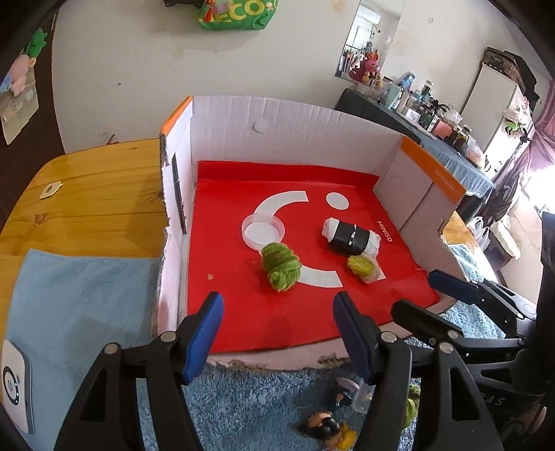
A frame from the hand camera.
Check which of the spot at [401, 321] and the spot at [130, 257] is farther from the camera. Reply in plain English.
It's the spot at [130, 257].
What's farther from the viewpoint: the spot at [322, 252] or the spot at [303, 366]? Reply in plain English.
The spot at [322, 252] is deeper.
Does the spot at [176, 171] or the spot at [136, 250] sit farther from the camera? Reply in plain English.
Looks like the spot at [136, 250].
Is the spot at [240, 261] at less than 0.1 m from the camera?
No
Straight-line distance, the spot at [176, 171] to the spot at [136, 250] (m)? Reply in plain English.
Approximately 0.093 m.
